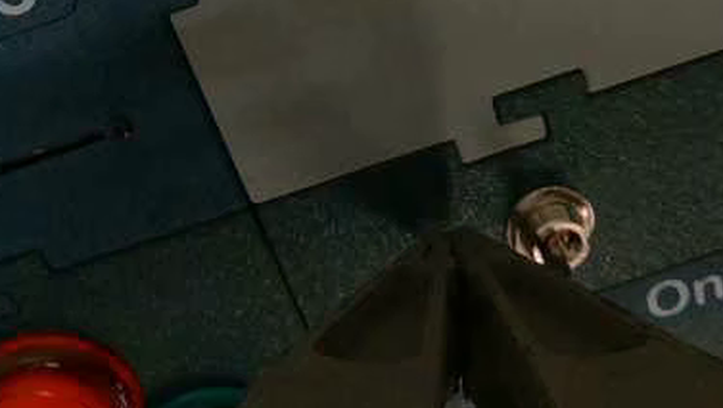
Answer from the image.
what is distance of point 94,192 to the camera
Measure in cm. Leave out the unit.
14.3
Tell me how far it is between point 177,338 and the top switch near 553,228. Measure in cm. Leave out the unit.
7.3
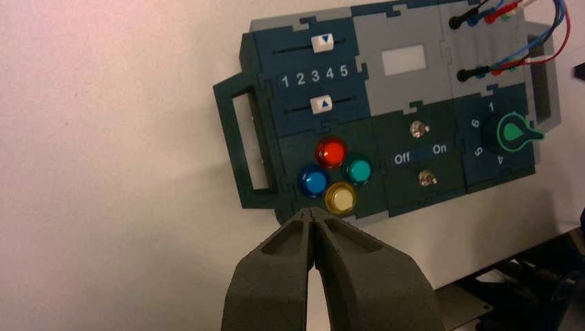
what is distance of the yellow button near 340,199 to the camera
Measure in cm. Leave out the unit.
29.6
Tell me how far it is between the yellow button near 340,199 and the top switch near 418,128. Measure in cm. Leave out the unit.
11.3
